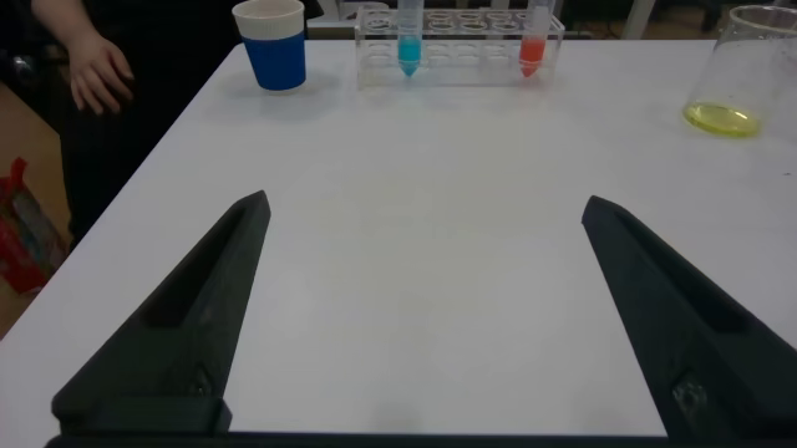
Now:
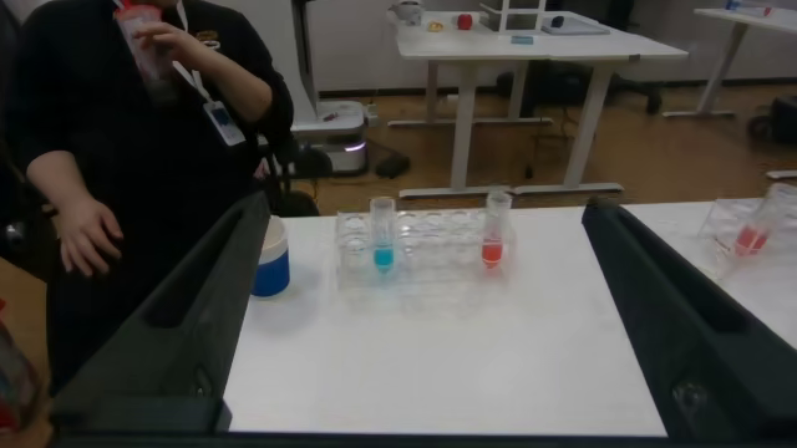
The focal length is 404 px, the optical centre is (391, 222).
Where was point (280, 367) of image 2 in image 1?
[294, 142]
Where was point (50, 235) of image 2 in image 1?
[61, 81]
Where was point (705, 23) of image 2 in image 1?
out of view
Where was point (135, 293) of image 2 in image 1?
[148, 135]
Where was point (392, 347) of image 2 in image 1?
[416, 132]
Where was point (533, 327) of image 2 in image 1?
[575, 123]
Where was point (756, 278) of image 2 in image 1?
out of view
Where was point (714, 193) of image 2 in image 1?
hidden
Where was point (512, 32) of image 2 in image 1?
out of view
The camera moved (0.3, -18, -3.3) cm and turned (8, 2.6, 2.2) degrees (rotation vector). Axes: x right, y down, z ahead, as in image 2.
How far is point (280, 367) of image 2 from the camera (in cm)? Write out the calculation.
Same point in image 1: (294, 142)
Lens distortion: small
Without the rotation = (294, 142) rotated by (-8, -2.6, -2.2) degrees = (274, 203)
Disparity in y = 203 - 367 = -164 px
Pixels from centre = 203 - 222 = -19 px
Depth = (focal length * move down - pixels from centre * move ahead) / disparity = (404 * (-18) - (-19) * (-3.3)) / (-164) = (-7272 - 62.7) / (-164) = -7334.7 / (-164) = 44.7 cm
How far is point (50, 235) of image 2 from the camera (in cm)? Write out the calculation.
Same point in image 1: (61, 81)
Lens distortion: small
Without the rotation = (61, 81) rotated by (-8, -2.6, -2.2) degrees = (38, 150)
Disparity in y = 150 - 235 = -85 px
Pixels from centre = 150 - 222 = -72 px
Depth = (focal length * move down - pixels from centre * move ahead) / disparity = (404 * (-18) - (-72) * (-3.3)) / (-85) = (-7272 - 237.6) / (-85) = -7509.6 / (-85) = 88.3 cm
